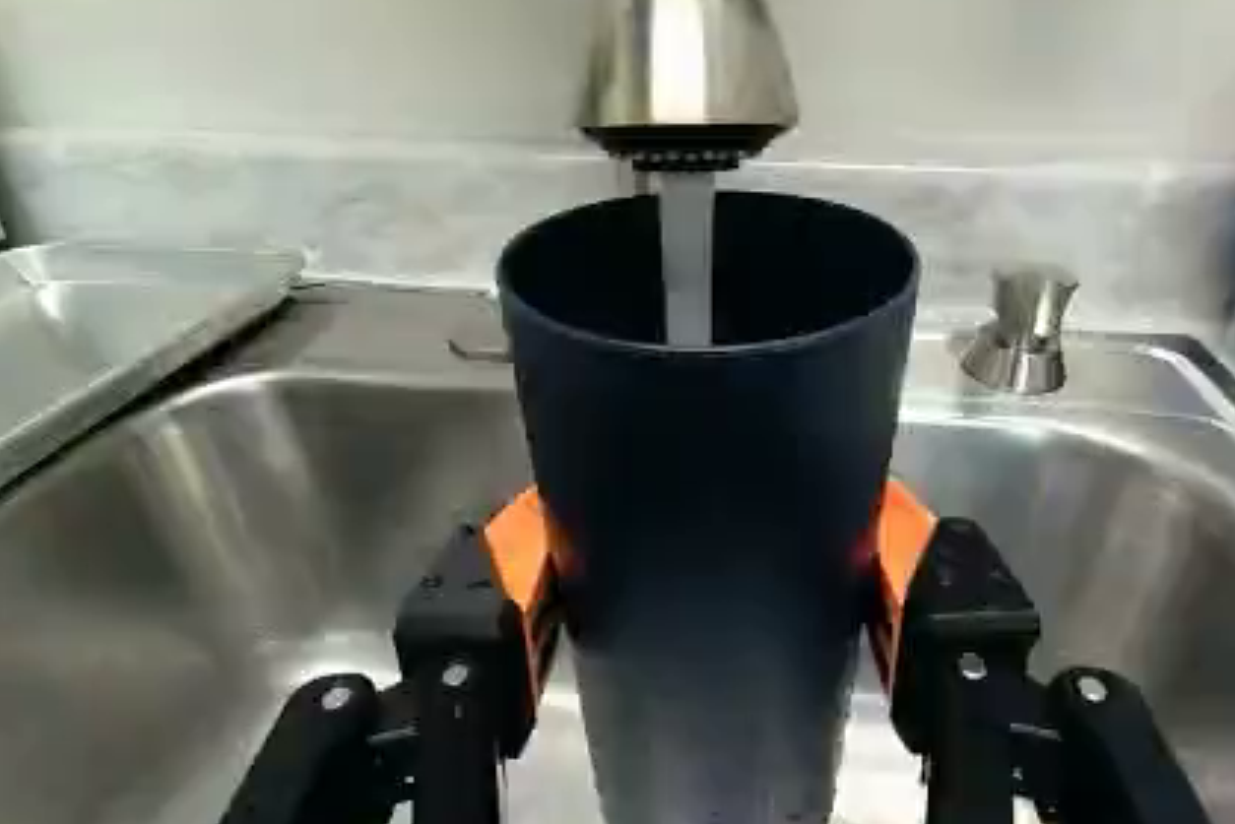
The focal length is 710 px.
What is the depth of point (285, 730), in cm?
11.4
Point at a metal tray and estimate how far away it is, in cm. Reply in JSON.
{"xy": [13, 370], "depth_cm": 42.9}
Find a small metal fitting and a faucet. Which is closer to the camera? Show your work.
Small metal fitting: at (1023, 344), depth ≈ 37.2 cm
Faucet: at (686, 36), depth ≈ 14.9 cm
Compare the depths: 14.9 < 37.2
Closer to the camera: faucet
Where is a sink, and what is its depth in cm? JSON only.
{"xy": [1153, 515], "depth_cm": 33.0}
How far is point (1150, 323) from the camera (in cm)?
44.7
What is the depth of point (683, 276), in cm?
14.6
